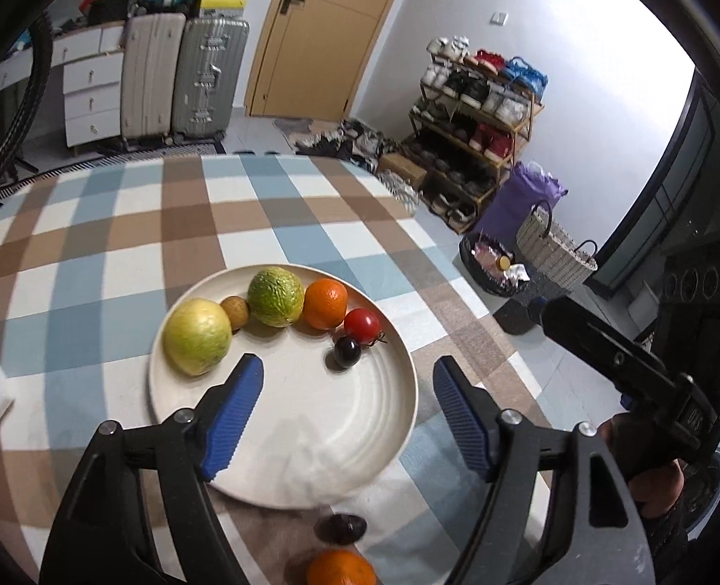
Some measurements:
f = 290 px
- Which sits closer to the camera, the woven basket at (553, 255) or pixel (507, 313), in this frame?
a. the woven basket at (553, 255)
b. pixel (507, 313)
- a
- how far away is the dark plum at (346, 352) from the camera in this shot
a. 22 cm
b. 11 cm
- a
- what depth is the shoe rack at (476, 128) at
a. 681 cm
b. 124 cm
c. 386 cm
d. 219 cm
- b
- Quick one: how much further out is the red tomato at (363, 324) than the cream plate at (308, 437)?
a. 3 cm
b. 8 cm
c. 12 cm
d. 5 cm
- d
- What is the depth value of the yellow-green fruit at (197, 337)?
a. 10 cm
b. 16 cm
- b
